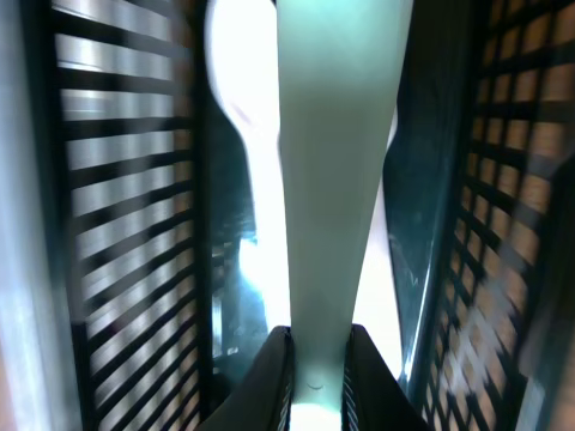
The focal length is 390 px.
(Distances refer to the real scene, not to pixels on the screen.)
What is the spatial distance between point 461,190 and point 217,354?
0.451ft

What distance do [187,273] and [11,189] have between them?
87mm

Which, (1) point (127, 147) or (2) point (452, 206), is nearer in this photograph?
(1) point (127, 147)

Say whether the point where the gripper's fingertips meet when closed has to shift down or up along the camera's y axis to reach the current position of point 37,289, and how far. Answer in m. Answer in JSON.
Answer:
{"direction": "up", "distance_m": 0.017}

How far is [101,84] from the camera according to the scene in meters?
0.106

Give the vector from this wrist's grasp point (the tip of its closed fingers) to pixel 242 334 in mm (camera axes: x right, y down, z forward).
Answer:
(-28, 23, 94)

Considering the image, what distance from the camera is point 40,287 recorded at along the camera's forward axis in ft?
0.315

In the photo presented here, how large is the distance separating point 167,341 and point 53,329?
60 millimetres

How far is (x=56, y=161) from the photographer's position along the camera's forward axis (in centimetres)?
9.6

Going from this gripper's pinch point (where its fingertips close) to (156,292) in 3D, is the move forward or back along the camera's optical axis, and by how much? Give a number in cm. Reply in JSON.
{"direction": "forward", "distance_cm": 5.0}

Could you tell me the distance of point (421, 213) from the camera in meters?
0.155

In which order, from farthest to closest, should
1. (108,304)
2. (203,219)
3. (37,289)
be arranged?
(203,219)
(108,304)
(37,289)

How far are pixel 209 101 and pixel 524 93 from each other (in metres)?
0.112

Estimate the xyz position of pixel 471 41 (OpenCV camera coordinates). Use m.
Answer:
(0.066, -0.063, 0.134)

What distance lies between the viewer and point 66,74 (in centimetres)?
9.6

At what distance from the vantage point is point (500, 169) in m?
0.109

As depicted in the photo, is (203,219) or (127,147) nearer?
(127,147)

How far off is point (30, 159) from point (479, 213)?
125mm

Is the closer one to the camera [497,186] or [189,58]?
[497,186]

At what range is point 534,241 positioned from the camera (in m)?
0.092

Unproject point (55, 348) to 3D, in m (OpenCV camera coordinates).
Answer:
(-0.058, 0.034, 0.102)

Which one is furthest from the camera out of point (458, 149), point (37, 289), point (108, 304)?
point (458, 149)

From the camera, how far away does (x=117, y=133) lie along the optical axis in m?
0.115

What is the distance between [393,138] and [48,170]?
0.114m

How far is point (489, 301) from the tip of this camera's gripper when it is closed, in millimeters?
60

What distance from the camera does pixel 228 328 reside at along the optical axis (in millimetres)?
189

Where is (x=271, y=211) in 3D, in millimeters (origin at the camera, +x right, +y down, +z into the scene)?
(-6, -2, 165)
